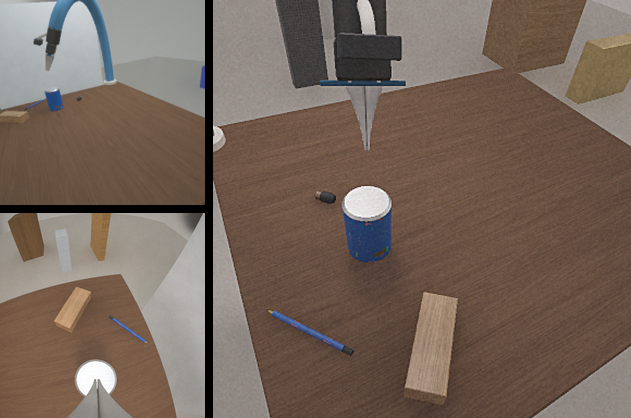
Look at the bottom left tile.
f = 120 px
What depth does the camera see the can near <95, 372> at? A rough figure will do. 19 centimeters.
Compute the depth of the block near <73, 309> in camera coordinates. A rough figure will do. 33 centimeters.
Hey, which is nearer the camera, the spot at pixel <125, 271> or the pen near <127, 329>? The pen near <127, 329>.
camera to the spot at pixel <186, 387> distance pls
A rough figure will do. 51 centimeters.
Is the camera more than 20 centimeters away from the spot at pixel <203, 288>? Yes.
